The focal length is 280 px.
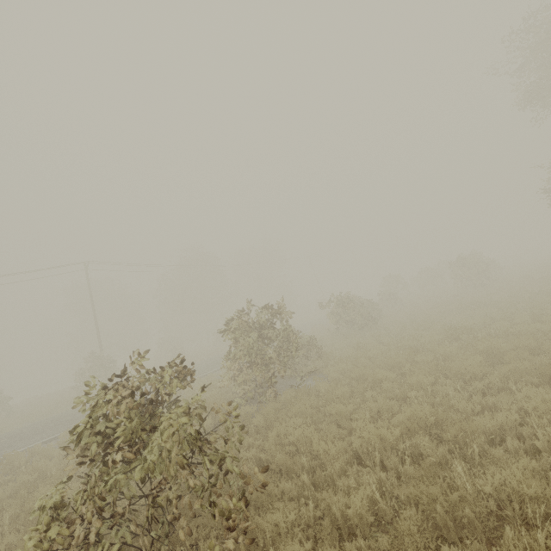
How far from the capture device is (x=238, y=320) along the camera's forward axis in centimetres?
1095

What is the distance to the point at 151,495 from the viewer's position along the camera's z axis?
12.5 ft

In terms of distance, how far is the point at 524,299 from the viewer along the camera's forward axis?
556 inches

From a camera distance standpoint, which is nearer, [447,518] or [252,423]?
[447,518]

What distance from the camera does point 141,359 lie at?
479 centimetres

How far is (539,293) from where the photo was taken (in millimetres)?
15109

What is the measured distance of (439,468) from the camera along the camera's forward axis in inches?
160

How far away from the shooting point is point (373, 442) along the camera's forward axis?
509 centimetres

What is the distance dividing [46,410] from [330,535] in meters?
24.7

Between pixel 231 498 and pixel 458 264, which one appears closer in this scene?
pixel 231 498

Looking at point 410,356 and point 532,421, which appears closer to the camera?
point 532,421

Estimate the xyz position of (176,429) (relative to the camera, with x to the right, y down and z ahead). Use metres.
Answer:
(-1.34, 2.09, 3.74)

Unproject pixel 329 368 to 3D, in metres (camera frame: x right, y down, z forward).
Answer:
(2.17, 3.76, 11.09)

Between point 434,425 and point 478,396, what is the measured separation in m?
1.32

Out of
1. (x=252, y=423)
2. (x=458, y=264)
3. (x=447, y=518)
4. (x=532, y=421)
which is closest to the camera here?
(x=447, y=518)

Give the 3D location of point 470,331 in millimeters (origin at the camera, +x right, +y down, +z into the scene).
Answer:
(7653, 2213, 10812)

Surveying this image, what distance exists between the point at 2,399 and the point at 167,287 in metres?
21.9

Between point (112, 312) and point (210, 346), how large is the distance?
2023cm

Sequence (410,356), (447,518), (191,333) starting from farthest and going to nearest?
(191,333) → (410,356) → (447,518)
